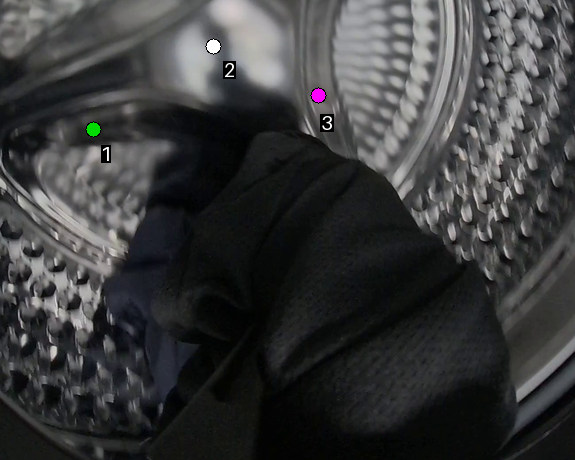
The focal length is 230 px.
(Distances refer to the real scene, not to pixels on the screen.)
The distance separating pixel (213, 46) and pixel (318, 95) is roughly 83 mm.
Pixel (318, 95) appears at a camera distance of 152 mm.
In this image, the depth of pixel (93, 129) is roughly 133 mm.
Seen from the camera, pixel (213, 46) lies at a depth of 113 mm.
